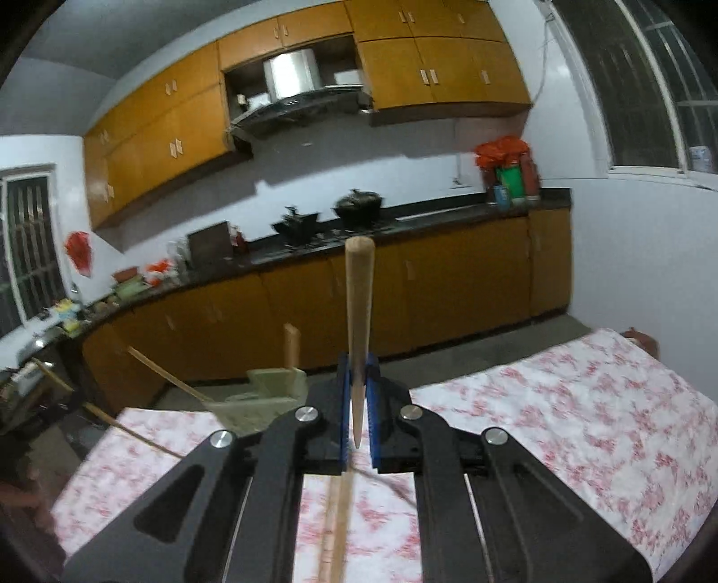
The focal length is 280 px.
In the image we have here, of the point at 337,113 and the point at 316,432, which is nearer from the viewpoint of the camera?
the point at 316,432

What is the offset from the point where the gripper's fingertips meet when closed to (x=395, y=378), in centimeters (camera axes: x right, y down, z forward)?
(21.3, 44.9, 137.6)

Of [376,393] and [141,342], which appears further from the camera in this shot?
[141,342]

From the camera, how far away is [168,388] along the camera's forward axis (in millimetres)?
1762

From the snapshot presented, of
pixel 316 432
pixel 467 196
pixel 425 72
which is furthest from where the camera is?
pixel 467 196

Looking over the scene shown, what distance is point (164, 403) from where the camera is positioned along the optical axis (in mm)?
1581

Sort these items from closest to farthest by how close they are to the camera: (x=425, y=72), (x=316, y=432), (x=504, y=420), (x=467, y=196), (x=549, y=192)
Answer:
(x=316, y=432) < (x=504, y=420) < (x=425, y=72) < (x=549, y=192) < (x=467, y=196)

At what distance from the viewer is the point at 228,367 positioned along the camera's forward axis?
166.4cm

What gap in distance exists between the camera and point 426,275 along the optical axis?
1.46 metres

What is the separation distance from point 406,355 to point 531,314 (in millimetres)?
877

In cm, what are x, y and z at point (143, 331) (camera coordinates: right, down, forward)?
(-159.5, 29.1, 159.3)

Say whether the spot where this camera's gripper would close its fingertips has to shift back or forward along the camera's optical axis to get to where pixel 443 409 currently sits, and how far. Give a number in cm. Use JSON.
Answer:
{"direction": "forward", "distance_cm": 27.2}

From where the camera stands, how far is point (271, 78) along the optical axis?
1.33 metres

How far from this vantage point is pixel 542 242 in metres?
1.38

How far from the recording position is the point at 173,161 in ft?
4.66

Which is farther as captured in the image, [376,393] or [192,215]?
[192,215]

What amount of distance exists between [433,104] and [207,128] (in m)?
1.44

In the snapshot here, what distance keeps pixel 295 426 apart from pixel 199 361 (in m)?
1.98

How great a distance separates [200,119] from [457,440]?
203.2 cm

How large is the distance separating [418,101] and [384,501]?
179.8cm

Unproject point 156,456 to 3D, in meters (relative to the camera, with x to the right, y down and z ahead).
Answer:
(-0.391, 0.319, 0.357)

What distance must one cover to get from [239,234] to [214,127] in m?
0.83

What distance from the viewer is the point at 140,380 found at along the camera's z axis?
1460 mm

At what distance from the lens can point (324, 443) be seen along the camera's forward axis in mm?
67

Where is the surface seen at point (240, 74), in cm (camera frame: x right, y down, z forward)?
(-81.5, -151.9, 134.0)

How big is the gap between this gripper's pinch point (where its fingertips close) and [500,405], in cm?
36.1

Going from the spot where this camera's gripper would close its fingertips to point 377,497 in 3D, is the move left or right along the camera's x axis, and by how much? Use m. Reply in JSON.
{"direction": "right", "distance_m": 0.024}
